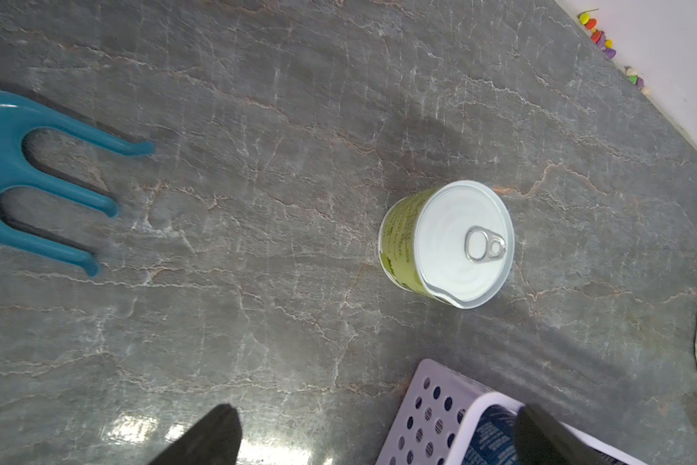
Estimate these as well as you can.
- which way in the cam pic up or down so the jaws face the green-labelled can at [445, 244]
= up
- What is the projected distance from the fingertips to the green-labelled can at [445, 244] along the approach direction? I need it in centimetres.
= 10.0
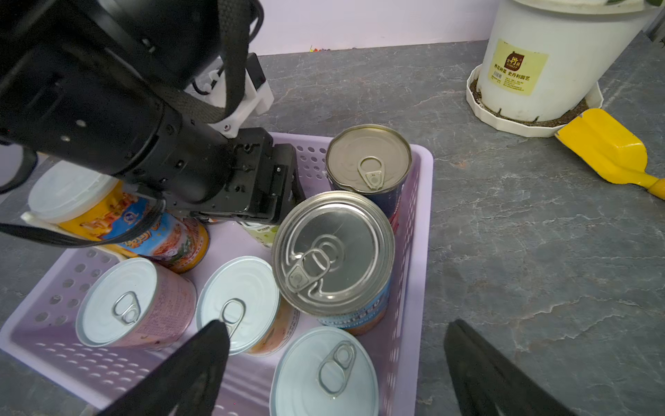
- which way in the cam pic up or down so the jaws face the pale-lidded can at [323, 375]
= down
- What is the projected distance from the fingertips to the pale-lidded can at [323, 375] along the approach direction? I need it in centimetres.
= 3.5
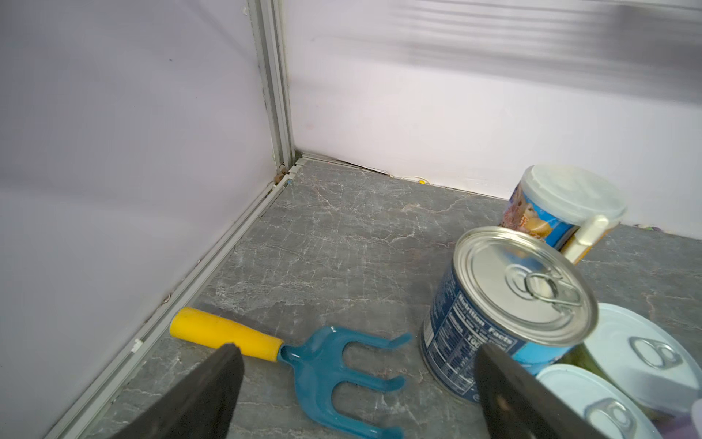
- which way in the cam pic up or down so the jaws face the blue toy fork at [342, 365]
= down
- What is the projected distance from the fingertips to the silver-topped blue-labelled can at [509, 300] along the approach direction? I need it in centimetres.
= 5.3
